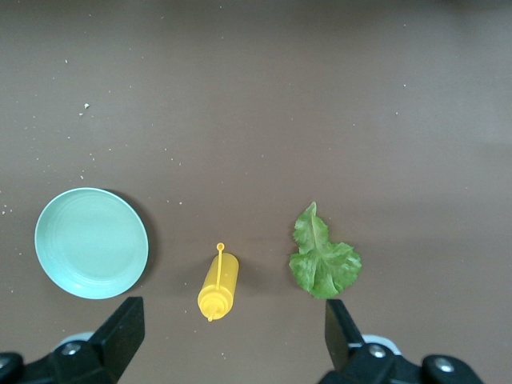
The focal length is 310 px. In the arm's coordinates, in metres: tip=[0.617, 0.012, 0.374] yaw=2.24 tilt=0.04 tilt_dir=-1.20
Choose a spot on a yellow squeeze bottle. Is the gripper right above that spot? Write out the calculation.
Yellow squeeze bottle: at (218, 284)
Spot straight below the gripper: (257, 205)
Error right in the image ≈ -0.050 m
Error up in the image ≈ -0.089 m
Image right, in the arm's axes = (cos(yaw), sin(yaw)) = (cos(2.24), sin(2.24)) = (-0.620, 0.784)
Image up, in the arm's axes = (-sin(yaw), cos(yaw)) = (-0.784, -0.620)
Move = error right * image right + error up * image up = -0.050 * (-0.620, 0.784) + (-0.089) * (-0.784, -0.620) = (0.101, 0.016) m
Target = tip + move = (0.617, 0.012) + (0.101, 0.016) = (0.718, 0.028) m
Length of the move = sqrt(0.101^2 + 0.016^2) = 0.102 m
Lined up (within 0.02 m)? 0.102 >= 0.02, so no
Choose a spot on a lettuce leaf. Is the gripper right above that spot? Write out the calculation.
Lettuce leaf: at (322, 260)
Spot straight below the gripper: (257, 205)
Error right in the image ≈ 0.112 m
Error up in the image ≈ -0.097 m
Image right, in the arm's axes = (cos(yaw), sin(yaw)) = (cos(2.24), sin(2.24)) = (-0.620, 0.784)
Image up, in the arm's axes = (-sin(yaw), cos(yaw)) = (-0.784, -0.620)
Move = error right * image right + error up * image up = 0.112 * (-0.620, 0.784) + (-0.097) * (-0.784, -0.620) = (0.007, 0.148) m
Target = tip + move = (0.617, 0.012) + (0.007, 0.148) = (0.624, 0.160) m
Length of the move = sqrt(0.007^2 + 0.148^2) = 0.148 m
Lined up (within 0.02 m)? 0.148 >= 0.02, so no
